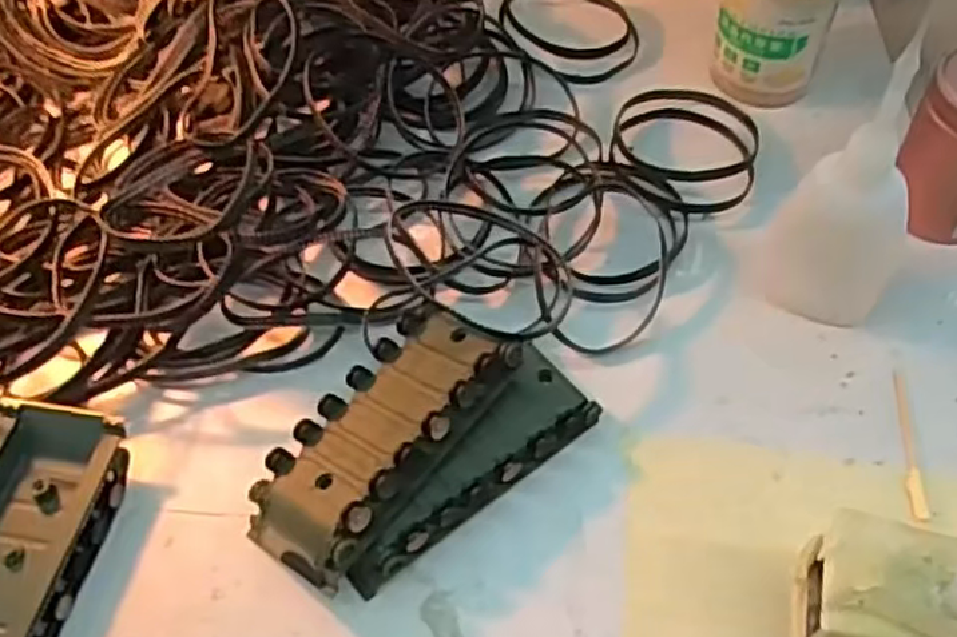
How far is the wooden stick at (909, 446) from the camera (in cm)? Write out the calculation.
Endpoints: (893, 372), (922, 522)
True size ≈ 5.3 cm
Size in pixels = √((922 − 893)² + (522 − 372)²) = 153 px
Focal length ≈ 930 px
Distance from the camera = focal length × true size ÷ size in pixels = 930 × 5.3 ÷ 153 = 32.2 cm
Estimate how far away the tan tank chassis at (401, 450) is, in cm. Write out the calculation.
Endpoints: (466, 325), (272, 556)
True size ≈ 9.9 cm
Size in pixels = √((466 − 272)² + (556 − 325)²) = 302 px
Distance from the camera = focal length × true size ÷ size in pixels = 930 × 9.9 ÷ 302 = 30.5 cm
